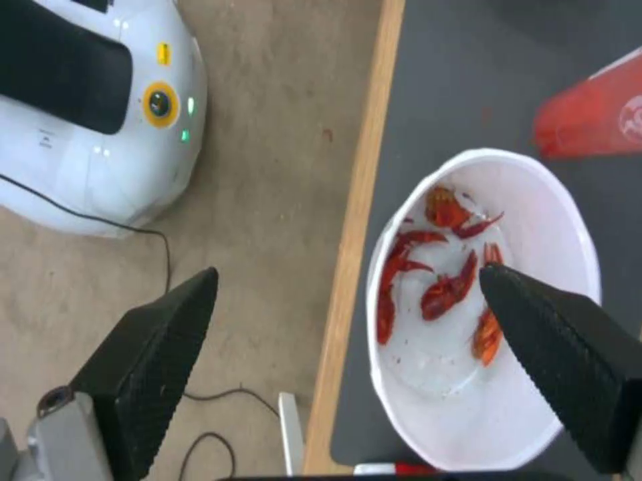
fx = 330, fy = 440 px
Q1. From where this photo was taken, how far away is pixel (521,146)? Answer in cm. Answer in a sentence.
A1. The camera is separated from pixel (521,146) by 39.7 centimetres.

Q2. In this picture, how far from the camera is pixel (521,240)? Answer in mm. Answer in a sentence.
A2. The distance between the lens and pixel (521,240) is 373 millimetres.

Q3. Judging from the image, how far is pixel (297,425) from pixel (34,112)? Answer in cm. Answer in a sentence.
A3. Pixel (297,425) and pixel (34,112) are 94.2 centimetres apart.

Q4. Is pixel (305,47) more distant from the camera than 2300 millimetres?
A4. no

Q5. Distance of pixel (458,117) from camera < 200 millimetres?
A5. no

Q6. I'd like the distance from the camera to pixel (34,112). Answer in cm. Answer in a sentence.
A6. Pixel (34,112) lies at roughly 78.6 centimetres from the camera.

